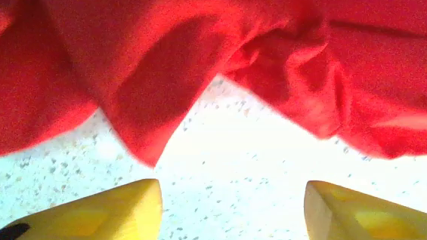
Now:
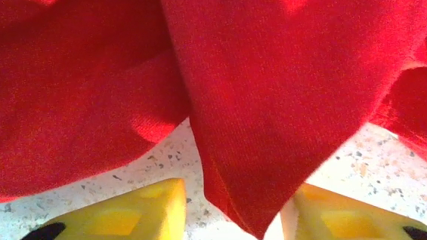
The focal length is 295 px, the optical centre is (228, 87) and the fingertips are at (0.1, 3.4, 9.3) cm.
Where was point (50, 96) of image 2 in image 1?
[13, 90]
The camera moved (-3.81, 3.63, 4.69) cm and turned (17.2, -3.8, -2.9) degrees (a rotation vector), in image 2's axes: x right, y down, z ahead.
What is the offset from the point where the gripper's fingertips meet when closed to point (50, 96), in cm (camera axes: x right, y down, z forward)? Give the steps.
In image 1: (13, 90)
Lens distortion: small
Without the rotation = (13, 90) rotated by (-17.2, 3.8, 2.9) degrees = (31, 169)
Shift in y = 169 - 96 = 73 px
Pixels from centre = 169 - 87 = 82 px
Depth = (focal length × move down - pixels from centre × move ahead) / shift = (295 × 3.63 - 82 × 4.69) / 73 = (1070.85 - 384.58) / 73 = 686.27 / 73 = 9.4 cm
Right of the camera = (x - centre x) × depth / focal length = (50 - 228) × 9.4 / 295 = -5.7 cm
Down from the camera = (y - centre y) × depth / focal length = (96 - 87) × 9.4 / 295 = 0.3 cm
Offset = (right, down, depth) - fingertips = (-5.7, 0.3, 9.4) - (0.1, 3.4, 9.3) = (-5.8, -3.1, 0.1) cm
If I closed now, would that point be between the fingertips? no
